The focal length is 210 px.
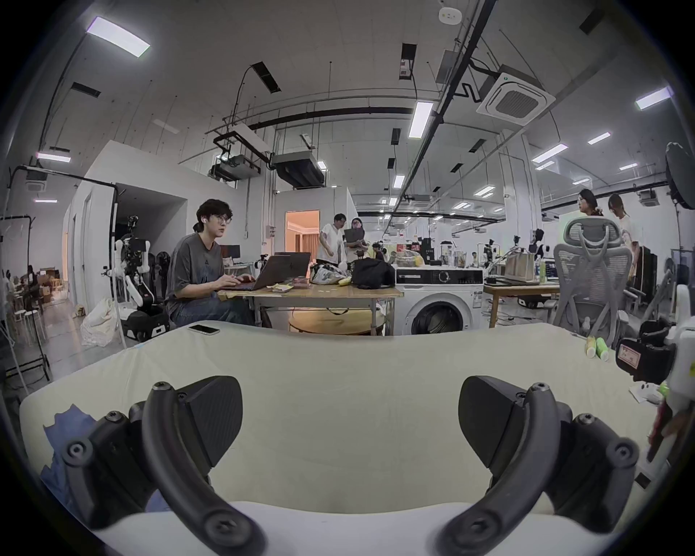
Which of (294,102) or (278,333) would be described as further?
(294,102)

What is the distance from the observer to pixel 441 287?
1.14 metres

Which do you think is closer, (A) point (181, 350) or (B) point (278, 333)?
(A) point (181, 350)

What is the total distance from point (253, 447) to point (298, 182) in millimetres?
6162

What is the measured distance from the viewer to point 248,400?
39.3cm

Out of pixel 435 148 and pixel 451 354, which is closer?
pixel 451 354

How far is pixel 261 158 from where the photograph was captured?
4.58 meters

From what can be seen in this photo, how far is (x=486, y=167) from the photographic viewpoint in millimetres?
5597

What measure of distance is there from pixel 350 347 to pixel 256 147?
15.643 ft

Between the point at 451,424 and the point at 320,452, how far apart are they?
259mm

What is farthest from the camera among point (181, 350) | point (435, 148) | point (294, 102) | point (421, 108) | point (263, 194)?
point (435, 148)

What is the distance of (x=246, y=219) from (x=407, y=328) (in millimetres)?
5806

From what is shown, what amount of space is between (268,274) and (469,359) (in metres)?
1.00

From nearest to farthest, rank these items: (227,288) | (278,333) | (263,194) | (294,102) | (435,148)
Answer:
(278,333) < (227,288) < (294,102) < (263,194) < (435,148)

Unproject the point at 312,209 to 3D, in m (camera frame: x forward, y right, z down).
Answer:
(6.029, -1.068, -2.125)

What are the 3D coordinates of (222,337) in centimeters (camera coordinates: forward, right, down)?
(75.2, -53.6, 24.9)

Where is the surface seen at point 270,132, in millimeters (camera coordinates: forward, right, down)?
(4813, -2263, -4306)

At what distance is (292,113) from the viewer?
168.95 inches

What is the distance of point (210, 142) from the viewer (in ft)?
13.92

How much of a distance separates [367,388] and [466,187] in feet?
29.55

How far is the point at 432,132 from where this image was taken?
3.40m

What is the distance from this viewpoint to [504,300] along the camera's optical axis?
3.61 metres

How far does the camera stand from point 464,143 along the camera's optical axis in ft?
18.33
